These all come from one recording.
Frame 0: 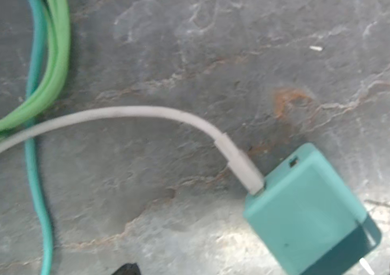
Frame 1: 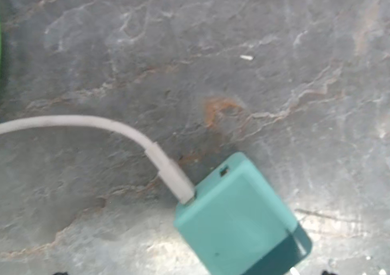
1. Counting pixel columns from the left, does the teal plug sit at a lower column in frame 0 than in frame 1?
No
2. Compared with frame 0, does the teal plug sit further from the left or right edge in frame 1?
Right
